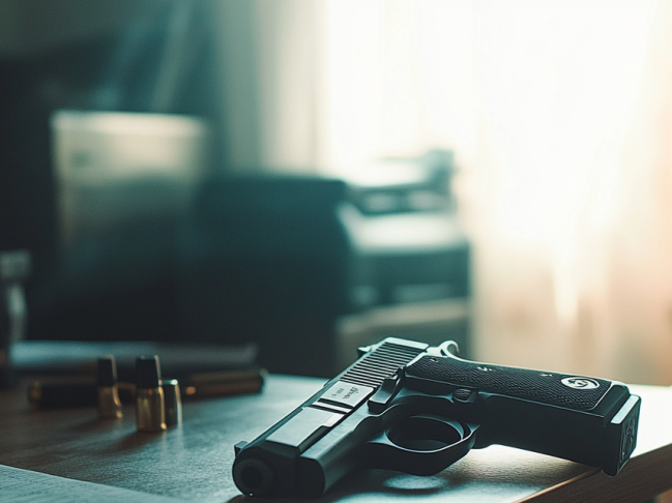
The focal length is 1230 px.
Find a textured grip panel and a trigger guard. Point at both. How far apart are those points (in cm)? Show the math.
Textured grip panel: pixel (515, 381), depth ≈ 61.8 cm
Trigger guard: pixel (419, 457), depth ≈ 58.8 cm
Offset across the image ≈ 6.2 cm
Depth offset = 61.8 − 58.8 = 3.0 cm
Distance = √(offset across the image² + depth offset²) = √(6.2² + 3.0²) = 6.9 cm
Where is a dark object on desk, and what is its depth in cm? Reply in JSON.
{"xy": [435, 421], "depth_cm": 61.1}
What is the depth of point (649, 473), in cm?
63.0
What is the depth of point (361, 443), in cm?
59.1
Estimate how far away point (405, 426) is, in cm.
62.0
